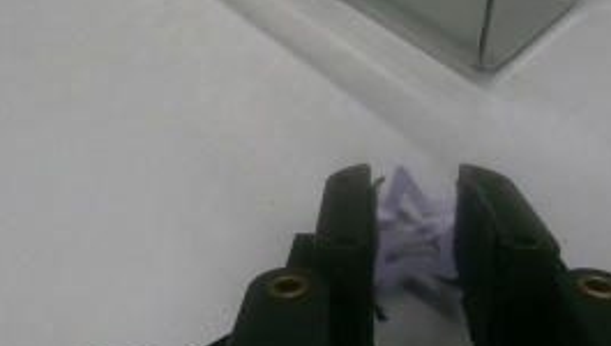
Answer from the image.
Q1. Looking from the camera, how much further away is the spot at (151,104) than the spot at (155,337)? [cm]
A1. 4.0

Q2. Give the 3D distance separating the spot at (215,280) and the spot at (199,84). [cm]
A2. 6.3

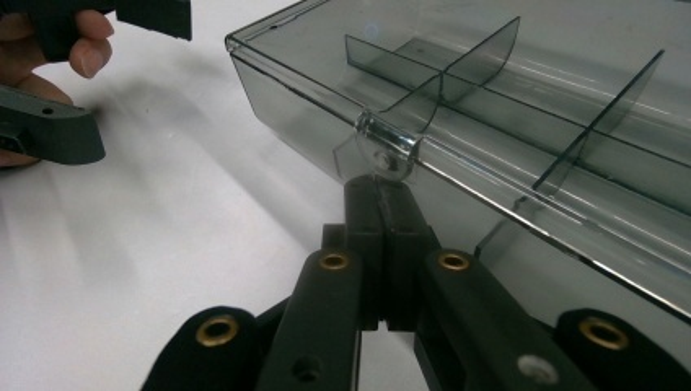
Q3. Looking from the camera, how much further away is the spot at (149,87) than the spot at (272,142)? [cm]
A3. 5.6

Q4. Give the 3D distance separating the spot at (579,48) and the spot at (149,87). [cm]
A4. 24.8

